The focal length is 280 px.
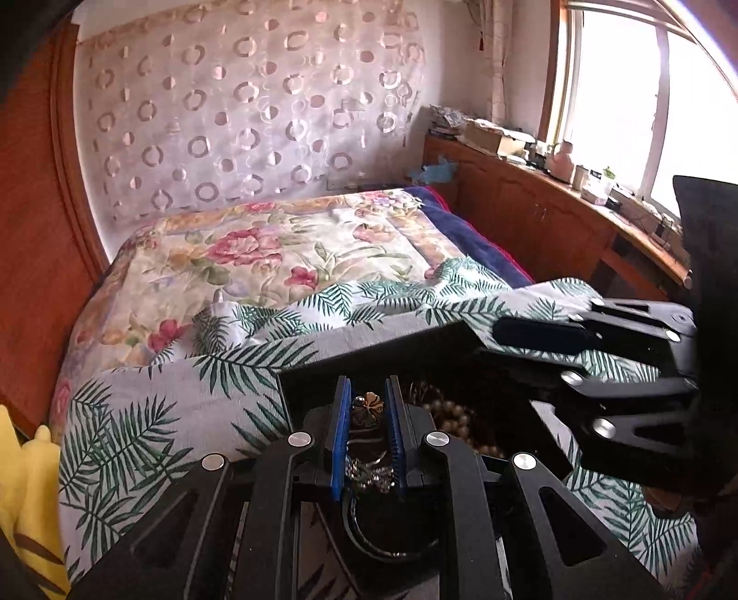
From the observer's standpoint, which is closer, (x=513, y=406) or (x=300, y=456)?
(x=300, y=456)

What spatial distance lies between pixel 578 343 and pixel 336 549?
17.7 centimetres

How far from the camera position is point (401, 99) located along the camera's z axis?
60.98 inches

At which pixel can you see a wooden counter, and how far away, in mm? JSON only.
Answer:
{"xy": [554, 203], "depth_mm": 1086}

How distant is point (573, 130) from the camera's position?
3.881ft

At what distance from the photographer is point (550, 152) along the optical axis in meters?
1.204

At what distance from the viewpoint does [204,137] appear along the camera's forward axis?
50.40 inches

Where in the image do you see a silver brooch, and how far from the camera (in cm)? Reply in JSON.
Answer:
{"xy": [369, 476], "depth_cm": 13.3}

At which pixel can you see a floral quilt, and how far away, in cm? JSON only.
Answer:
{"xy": [277, 249], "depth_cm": 87.7}

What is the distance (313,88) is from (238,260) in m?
1.352

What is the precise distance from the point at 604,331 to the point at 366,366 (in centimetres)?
14.2

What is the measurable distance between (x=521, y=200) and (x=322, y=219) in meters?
1.044

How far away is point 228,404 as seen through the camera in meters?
0.188

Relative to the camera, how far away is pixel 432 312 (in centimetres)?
27.4

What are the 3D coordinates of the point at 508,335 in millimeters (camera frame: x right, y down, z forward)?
(77, 12, 143)

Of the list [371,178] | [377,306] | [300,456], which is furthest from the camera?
[371,178]

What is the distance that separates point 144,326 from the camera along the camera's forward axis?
55.6 cm

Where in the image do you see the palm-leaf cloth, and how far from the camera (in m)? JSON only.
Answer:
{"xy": [139, 416], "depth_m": 0.165}

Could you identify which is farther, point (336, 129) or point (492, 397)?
point (336, 129)

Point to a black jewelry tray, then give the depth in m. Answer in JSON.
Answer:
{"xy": [317, 386], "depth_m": 0.156}

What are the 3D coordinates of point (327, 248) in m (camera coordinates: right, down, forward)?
(-0.133, -0.215, 0.901)

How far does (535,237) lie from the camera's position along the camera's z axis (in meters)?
1.251
